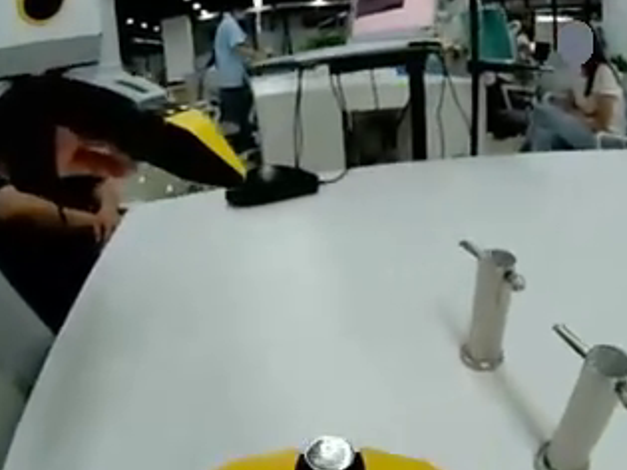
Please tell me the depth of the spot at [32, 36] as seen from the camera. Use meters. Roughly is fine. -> Its depth is about 0.16 m.
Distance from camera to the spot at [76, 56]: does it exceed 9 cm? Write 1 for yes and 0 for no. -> 1
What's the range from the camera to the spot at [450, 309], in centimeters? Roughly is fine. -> Around 26 cm.
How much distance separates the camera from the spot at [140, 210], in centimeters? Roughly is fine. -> Depth: 51 cm.
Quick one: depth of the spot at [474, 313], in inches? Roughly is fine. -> 8 in or so.
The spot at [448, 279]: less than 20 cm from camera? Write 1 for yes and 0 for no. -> 0
